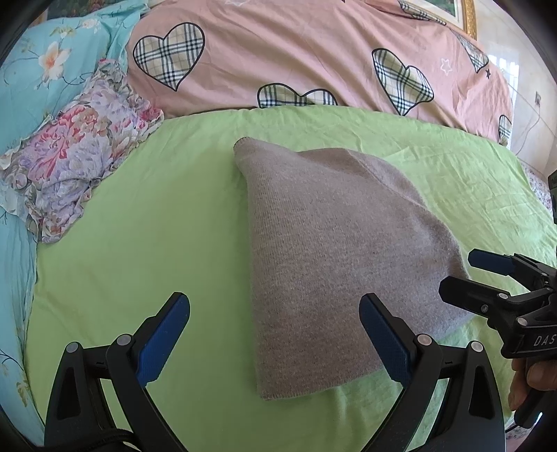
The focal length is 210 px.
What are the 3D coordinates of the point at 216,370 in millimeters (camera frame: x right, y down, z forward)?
(-49, 116, 149)

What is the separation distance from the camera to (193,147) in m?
0.369

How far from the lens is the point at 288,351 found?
0.433 ft

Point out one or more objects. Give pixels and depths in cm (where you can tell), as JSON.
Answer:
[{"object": "floral ruffled cloth", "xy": [72, 156]}, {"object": "green sheet", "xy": [146, 243], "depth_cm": 23.9}, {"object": "turquoise flowered cover", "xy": [31, 70]}, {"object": "grey knitted garment", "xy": [334, 250], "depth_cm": 16.8}]

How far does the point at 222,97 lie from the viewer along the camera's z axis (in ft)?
1.438

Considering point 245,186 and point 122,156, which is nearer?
point 245,186

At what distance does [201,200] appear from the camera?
0.286 metres

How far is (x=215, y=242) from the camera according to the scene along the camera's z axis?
24.0 cm

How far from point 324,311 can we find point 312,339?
0.073 feet

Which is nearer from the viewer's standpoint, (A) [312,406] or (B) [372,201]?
(A) [312,406]

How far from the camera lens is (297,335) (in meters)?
0.137

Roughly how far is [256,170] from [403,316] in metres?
0.204

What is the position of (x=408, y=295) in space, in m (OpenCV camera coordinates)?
(0.116, 0.054, 0.154)

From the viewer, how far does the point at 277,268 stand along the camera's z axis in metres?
0.158

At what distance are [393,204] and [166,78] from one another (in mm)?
556

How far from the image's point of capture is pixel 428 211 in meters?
0.201

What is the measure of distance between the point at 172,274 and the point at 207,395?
0.430 ft

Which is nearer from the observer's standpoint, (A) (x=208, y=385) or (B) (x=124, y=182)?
(A) (x=208, y=385)
